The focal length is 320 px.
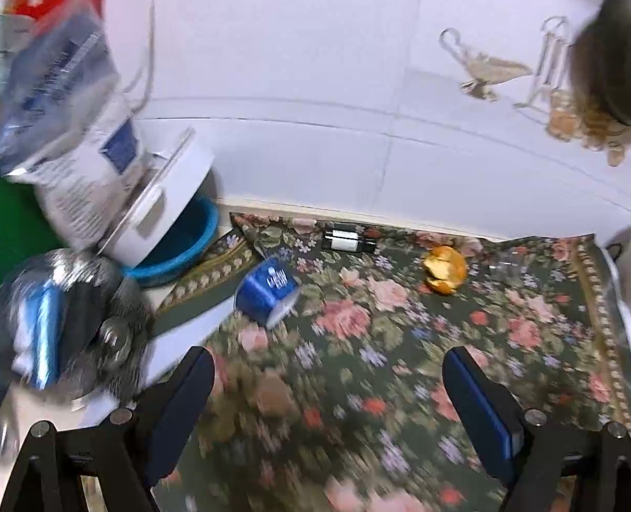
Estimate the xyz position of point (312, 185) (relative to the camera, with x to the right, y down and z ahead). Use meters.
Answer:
(-0.005, -0.094, 0.421)

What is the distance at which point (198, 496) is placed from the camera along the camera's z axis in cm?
19.6

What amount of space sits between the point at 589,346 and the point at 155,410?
0.527 meters

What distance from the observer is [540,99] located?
0.297 meters

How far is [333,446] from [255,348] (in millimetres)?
127

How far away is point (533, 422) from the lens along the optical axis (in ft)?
0.203

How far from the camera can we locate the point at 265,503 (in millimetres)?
200

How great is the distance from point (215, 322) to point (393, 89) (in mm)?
330

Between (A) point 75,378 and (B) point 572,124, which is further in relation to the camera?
(B) point 572,124

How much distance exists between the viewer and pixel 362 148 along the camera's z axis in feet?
1.248

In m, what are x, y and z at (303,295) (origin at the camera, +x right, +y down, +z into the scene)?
(-0.014, 0.047, 0.375)

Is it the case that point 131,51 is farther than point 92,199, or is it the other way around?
point 131,51

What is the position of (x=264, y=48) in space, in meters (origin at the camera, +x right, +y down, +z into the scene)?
(-0.060, -0.237, 0.307)

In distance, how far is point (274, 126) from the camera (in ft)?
1.213

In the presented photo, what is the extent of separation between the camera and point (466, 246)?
435mm

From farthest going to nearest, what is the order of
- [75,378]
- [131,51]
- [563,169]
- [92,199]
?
[563,169] > [131,51] > [92,199] > [75,378]

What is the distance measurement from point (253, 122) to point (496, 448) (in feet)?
1.290

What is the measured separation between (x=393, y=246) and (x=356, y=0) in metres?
0.331

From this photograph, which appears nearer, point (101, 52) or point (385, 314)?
point (101, 52)

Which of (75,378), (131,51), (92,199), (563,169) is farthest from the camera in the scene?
(563,169)

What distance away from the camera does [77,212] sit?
0.806 feet

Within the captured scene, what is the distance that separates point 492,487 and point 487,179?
375 millimetres

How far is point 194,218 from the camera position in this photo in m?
0.391
